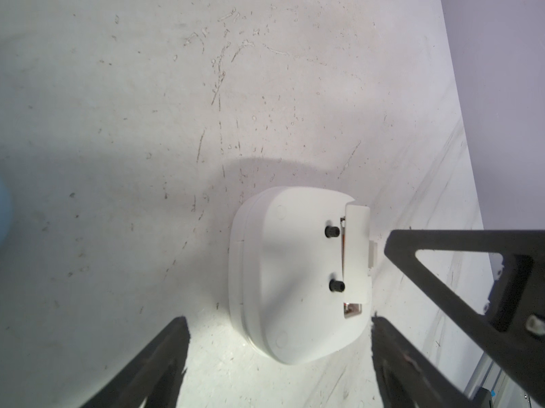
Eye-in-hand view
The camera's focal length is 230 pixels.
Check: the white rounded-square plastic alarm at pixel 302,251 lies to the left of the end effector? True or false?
false

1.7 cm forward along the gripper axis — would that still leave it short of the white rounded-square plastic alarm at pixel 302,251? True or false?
true

